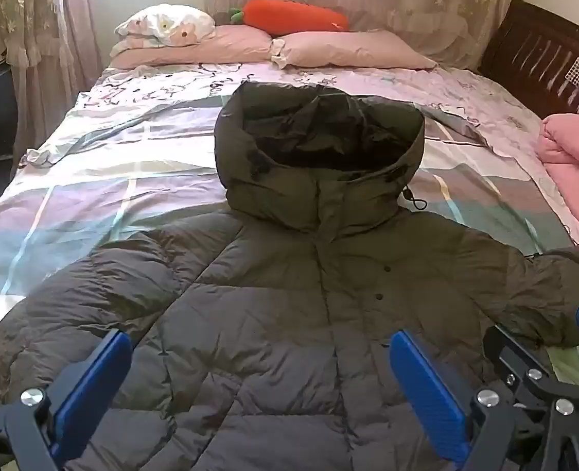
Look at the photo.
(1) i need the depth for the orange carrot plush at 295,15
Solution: Approximately 111.3 cm
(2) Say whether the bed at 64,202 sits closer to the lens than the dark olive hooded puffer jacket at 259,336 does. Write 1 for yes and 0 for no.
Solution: 0
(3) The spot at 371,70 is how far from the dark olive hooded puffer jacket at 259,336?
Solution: Approximately 106.1 cm
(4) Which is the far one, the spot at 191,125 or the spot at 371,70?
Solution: The spot at 371,70
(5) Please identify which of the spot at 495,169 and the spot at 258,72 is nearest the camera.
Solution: The spot at 495,169
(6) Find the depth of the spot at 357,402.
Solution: Approximately 29.2 cm
